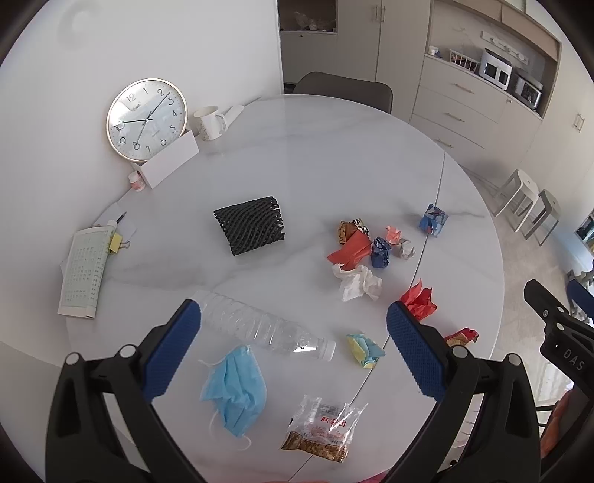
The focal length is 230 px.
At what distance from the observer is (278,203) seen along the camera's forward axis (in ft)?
1.621

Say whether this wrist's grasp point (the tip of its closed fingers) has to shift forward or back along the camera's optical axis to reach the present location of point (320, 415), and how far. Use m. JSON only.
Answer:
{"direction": "forward", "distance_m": 0.105}

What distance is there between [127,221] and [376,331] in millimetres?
634

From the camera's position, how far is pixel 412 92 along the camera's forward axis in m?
1.474

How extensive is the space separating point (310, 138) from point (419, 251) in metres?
0.453

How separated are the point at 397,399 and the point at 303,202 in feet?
1.399

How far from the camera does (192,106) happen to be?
2.059 ft

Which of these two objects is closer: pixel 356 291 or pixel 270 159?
pixel 356 291

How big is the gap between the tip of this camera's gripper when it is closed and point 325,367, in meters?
0.243

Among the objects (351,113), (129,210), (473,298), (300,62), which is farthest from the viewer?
(300,62)

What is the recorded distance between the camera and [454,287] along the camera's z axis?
36.1cm

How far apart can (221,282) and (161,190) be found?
359 millimetres

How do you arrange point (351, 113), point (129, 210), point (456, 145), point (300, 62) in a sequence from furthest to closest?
1. point (300, 62)
2. point (456, 145)
3. point (351, 113)
4. point (129, 210)

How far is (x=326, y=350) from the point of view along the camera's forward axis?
11.26 inches

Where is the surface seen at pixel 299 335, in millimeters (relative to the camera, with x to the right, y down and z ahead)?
(10, 133, 309)

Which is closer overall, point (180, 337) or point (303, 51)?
point (180, 337)

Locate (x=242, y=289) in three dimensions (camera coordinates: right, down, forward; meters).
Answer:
(-0.086, 0.083, 0.388)

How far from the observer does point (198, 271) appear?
0.411m

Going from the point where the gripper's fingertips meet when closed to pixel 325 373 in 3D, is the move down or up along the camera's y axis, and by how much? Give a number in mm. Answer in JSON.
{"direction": "down", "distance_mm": 164}

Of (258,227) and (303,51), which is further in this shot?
(303,51)

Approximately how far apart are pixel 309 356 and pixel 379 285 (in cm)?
16.3

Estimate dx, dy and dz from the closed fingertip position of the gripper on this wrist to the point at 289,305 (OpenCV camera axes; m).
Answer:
(-0.005, 0.069, 0.239)

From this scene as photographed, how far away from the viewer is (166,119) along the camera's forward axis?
1.744 feet

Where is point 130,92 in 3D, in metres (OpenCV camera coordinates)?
(-0.445, -0.411, 0.404)

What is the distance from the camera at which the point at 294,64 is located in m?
1.858

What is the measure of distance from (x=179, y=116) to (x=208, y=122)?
0.098 m

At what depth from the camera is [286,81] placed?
2.089m
